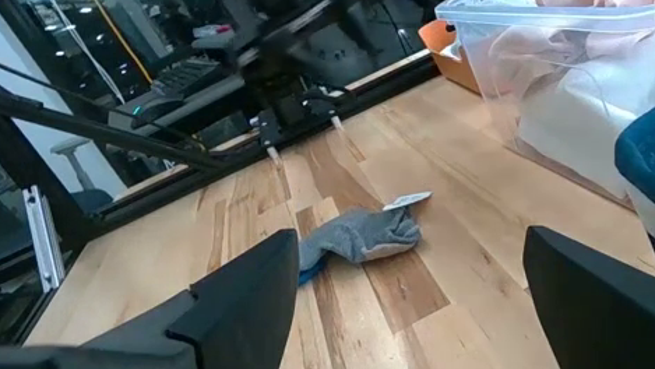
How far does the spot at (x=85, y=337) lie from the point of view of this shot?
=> The camera is separated from the spot at (x=85, y=337) by 47.4 centimeters.
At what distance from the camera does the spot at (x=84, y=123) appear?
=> Along the camera's viewing axis, the spot at (x=84, y=123) is 65.0 centimeters out.
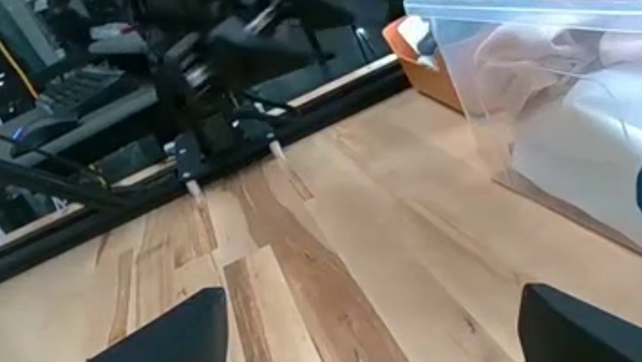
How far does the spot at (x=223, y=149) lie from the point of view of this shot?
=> The camera is separated from the spot at (x=223, y=149) by 70.8 centimeters.
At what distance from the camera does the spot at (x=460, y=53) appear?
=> Along the camera's viewing axis, the spot at (x=460, y=53) is 40.2 centimeters out.
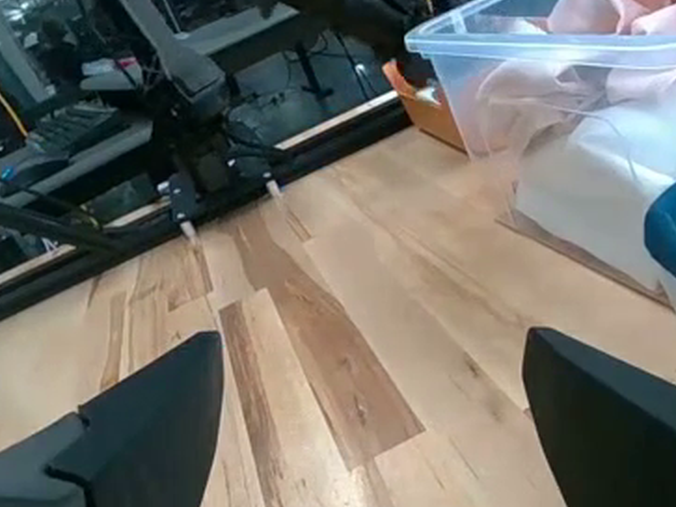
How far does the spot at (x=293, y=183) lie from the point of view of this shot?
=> The camera is separated from the spot at (x=293, y=183) by 70.9 centimeters.
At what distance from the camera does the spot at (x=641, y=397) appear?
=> Along the camera's viewing axis, the spot at (x=641, y=397) is 7.8 centimeters out.
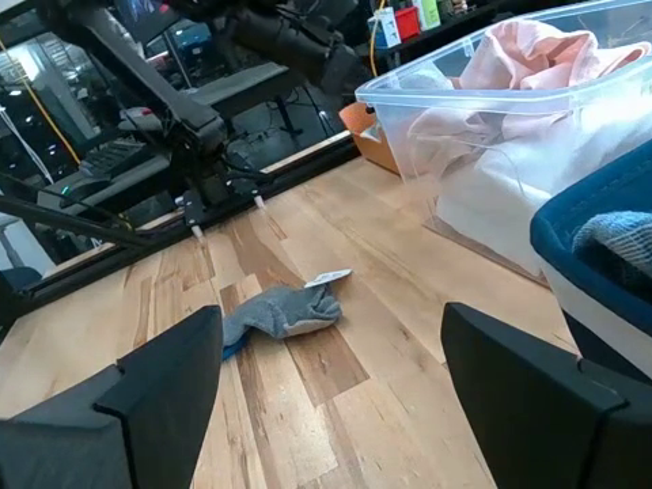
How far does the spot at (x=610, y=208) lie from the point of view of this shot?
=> The camera is separated from the spot at (x=610, y=208) by 17.0 centimeters.
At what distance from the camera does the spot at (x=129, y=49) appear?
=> Along the camera's viewing axis, the spot at (x=129, y=49) is 62.1 centimeters out.
